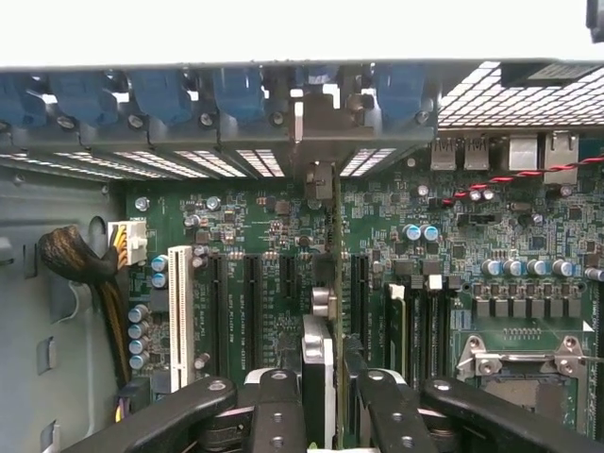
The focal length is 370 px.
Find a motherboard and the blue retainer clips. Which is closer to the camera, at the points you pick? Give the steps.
Motherboard: at (528, 237), depth: about 21.3 cm
Blue retainer clips: at (235, 91), depth: about 9.2 cm
Comparison: 9.2 < 21.3
Answer: blue retainer clips
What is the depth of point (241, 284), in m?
0.22
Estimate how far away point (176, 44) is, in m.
0.06
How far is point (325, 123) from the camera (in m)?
0.11
